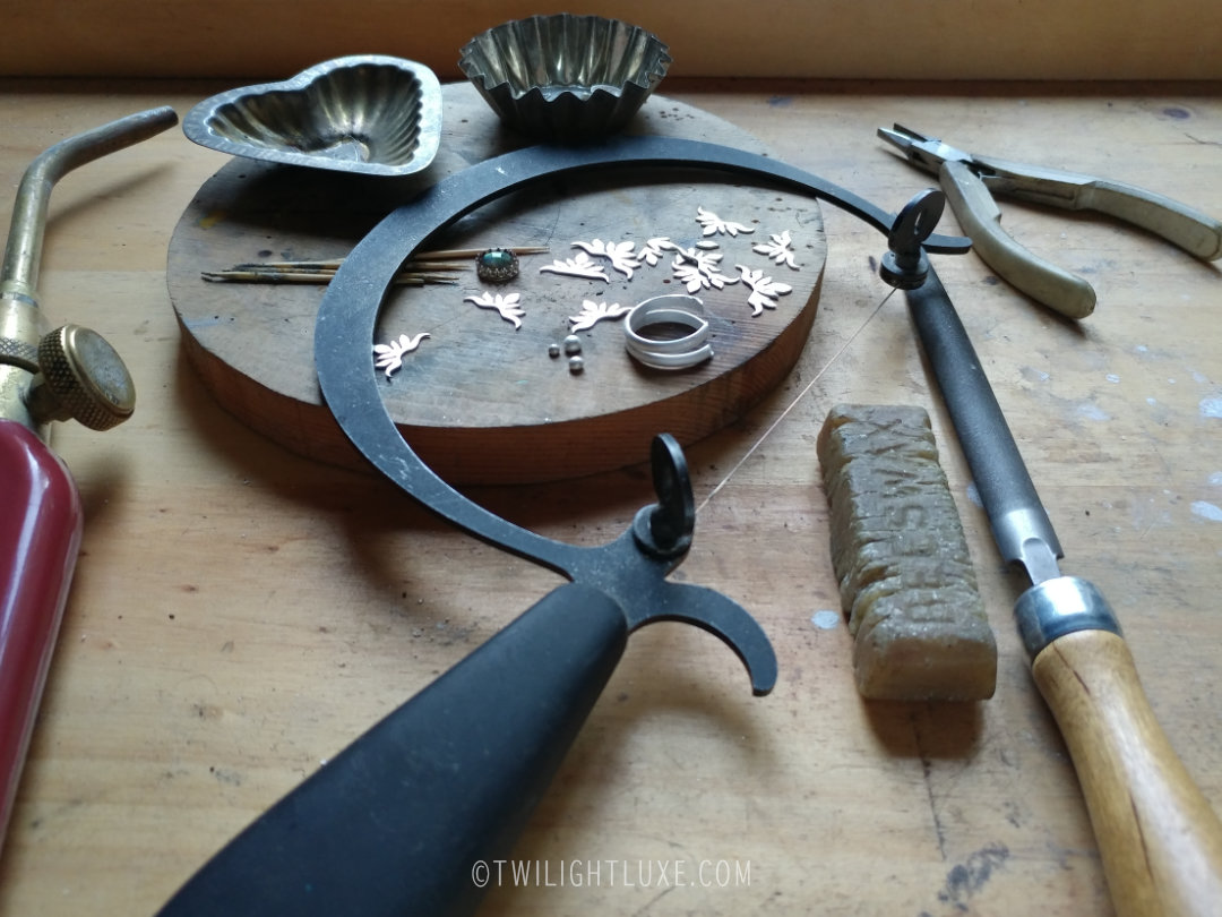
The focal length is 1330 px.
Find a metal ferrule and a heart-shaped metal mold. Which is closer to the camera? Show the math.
Metal ferrule: pixel (1060, 611), depth ≈ 28.0 cm
Heart-shaped metal mold: pixel (332, 118), depth ≈ 40.6 cm
Comparison: 28.0 < 40.6
Closer: metal ferrule
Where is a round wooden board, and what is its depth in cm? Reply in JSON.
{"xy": [474, 348], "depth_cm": 33.2}
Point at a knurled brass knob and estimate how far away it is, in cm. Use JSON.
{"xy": [80, 380], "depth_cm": 30.3}
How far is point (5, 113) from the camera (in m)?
0.45
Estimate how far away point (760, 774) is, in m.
0.28
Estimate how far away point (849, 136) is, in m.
0.45
